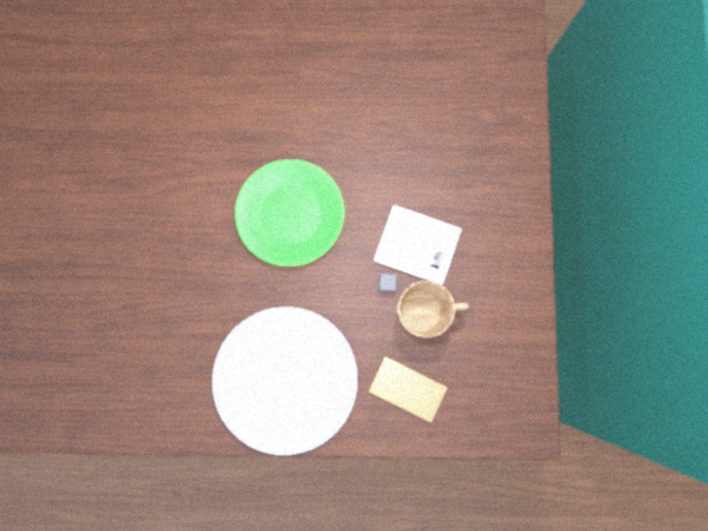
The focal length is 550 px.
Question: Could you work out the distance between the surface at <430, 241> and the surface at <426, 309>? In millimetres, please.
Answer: 128 millimeters.

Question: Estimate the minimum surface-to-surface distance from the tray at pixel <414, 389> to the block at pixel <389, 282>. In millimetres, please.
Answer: 123 millimeters.

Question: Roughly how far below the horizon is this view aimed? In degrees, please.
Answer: 83°.

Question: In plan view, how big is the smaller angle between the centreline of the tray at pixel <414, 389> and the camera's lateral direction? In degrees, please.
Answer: 26°.

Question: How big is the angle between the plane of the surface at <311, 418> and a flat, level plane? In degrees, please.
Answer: 0°.

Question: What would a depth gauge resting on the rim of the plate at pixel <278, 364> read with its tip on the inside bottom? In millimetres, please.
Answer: 16 millimeters.

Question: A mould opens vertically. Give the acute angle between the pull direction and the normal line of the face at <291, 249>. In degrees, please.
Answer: 22°.

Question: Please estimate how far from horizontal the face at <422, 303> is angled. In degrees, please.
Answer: 0°.

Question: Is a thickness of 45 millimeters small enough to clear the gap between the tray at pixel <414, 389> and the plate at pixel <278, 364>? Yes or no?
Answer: No.

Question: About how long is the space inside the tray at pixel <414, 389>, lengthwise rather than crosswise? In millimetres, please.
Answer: 117 millimeters.

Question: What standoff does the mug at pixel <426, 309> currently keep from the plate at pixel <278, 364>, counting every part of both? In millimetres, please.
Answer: 105 millimeters.

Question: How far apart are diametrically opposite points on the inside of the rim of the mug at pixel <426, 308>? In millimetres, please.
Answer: 92 millimeters.

